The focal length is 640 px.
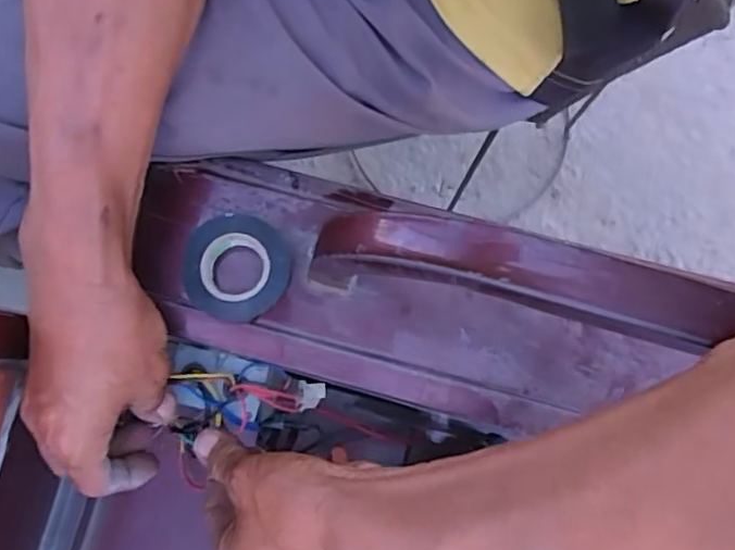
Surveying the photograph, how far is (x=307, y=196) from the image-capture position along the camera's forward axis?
0.389m

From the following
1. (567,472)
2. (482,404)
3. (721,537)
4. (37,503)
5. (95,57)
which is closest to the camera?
(721,537)

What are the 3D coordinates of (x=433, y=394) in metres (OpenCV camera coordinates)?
(0.035, 0.066, 0.374)

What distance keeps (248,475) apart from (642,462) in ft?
0.639

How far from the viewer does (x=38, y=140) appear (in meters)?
0.297

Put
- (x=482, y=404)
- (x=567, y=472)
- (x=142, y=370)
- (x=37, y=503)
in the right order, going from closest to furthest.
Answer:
1. (x=567, y=472)
2. (x=142, y=370)
3. (x=482, y=404)
4. (x=37, y=503)

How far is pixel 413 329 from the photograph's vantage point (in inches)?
14.96

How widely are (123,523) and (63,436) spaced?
246 mm

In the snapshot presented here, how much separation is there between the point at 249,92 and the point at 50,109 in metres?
0.107

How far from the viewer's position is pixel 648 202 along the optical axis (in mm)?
977

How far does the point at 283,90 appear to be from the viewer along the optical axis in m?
0.357

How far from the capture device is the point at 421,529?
285mm

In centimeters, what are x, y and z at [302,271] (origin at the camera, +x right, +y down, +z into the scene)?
(-4.0, -0.3, 38.0)

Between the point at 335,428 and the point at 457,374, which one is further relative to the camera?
the point at 335,428

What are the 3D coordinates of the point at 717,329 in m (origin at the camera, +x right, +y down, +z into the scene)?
(0.135, 0.020, 0.266)

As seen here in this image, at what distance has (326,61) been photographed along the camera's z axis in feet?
1.156

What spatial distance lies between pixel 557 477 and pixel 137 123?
24.8cm

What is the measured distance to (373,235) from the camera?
325mm

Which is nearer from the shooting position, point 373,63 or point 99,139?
point 99,139

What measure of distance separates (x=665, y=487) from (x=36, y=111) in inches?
12.22

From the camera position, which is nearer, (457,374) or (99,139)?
(99,139)

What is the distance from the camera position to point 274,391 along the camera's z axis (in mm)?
435

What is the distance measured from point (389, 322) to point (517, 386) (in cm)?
7.9
